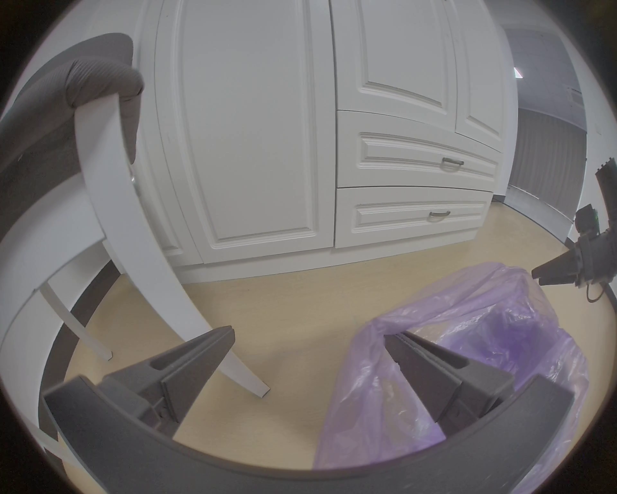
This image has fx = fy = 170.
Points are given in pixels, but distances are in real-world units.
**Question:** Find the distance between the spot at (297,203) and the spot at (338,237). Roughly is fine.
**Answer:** 16 cm

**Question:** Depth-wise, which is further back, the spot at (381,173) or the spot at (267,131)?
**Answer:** The spot at (381,173) is the more distant one.

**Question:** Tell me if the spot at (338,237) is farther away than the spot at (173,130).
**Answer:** yes

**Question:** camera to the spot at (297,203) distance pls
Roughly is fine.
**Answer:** 41 cm, roughly.

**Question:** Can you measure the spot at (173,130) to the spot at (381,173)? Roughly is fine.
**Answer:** Looks like 51 cm.

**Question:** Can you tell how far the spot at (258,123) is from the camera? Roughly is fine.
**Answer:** It's 29 cm away.

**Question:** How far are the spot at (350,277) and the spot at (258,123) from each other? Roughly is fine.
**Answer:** About 48 cm, straight-line.

